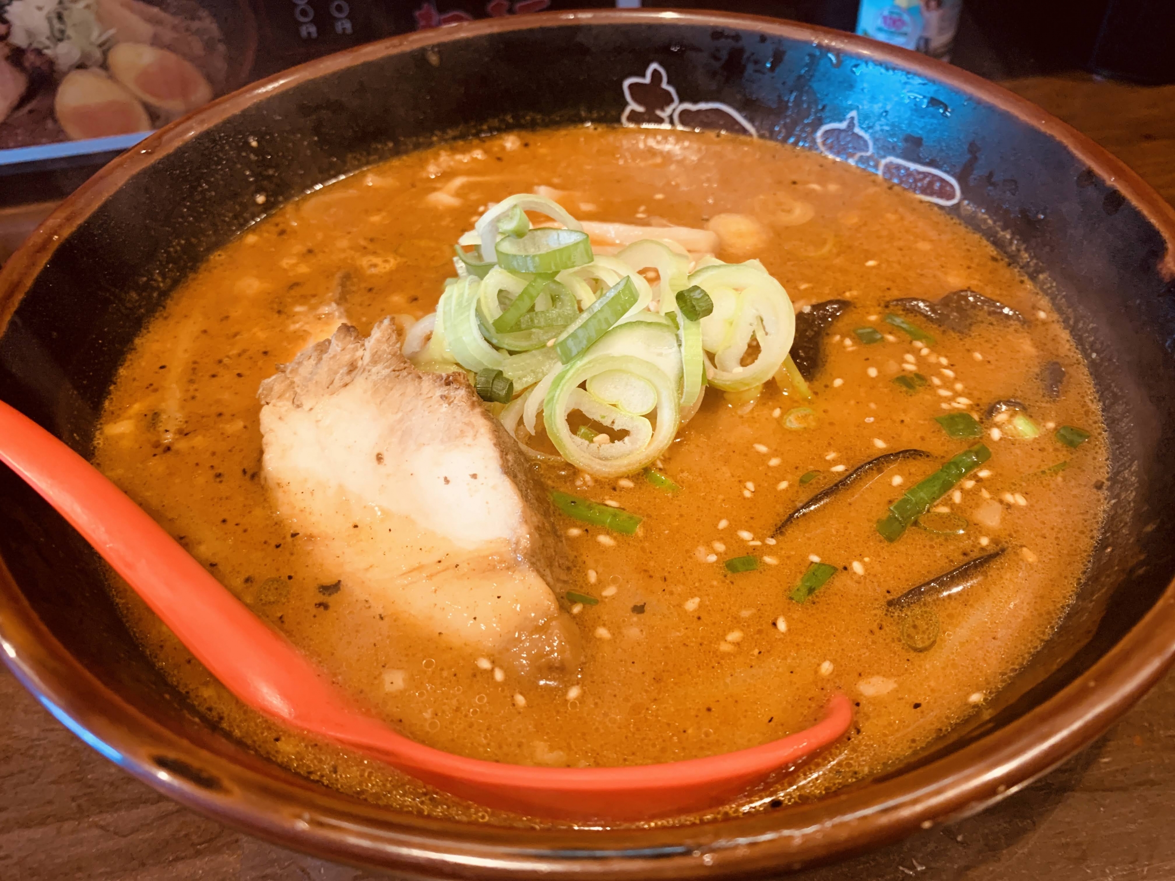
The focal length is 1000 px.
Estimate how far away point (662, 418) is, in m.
0.177
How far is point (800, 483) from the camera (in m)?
0.179
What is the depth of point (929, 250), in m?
0.228
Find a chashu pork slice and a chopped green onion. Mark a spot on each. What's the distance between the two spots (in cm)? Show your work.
Chashu pork slice: pixel (417, 498), depth ≈ 16.4 cm
Chopped green onion: pixel (930, 491), depth ≈ 17.4 cm
Offset across the image ≈ 8.7 cm
Depth offset = 17.4 − 16.4 = 1.0 cm
Total distance = √(offset across the image² + depth offset²) = √(8.7² + 1.0²) = 8.8 cm
